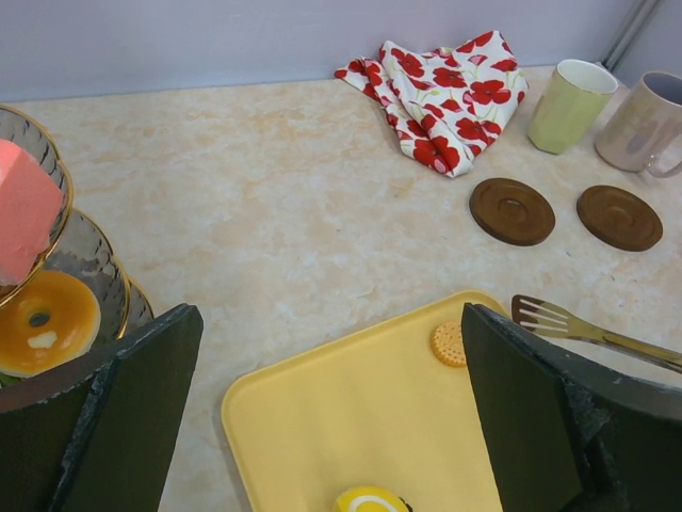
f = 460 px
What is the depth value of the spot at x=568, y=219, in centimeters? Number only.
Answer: 61.4
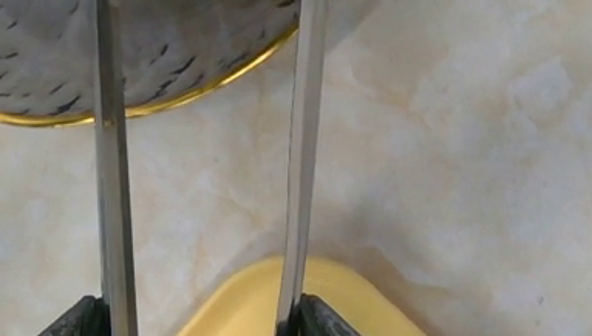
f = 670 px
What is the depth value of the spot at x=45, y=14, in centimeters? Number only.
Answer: 25.1
